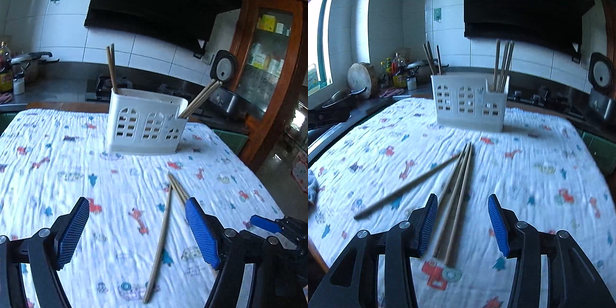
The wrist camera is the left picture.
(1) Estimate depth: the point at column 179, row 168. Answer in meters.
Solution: 0.403 m
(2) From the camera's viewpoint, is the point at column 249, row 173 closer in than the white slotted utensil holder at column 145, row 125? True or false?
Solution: False
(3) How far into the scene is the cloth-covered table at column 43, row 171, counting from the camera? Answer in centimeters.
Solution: 26.7 cm
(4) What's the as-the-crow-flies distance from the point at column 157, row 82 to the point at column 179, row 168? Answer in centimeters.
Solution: 97.0 cm
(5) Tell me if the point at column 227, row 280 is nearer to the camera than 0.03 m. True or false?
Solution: False
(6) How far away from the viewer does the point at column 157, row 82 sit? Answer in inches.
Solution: 46.3 in
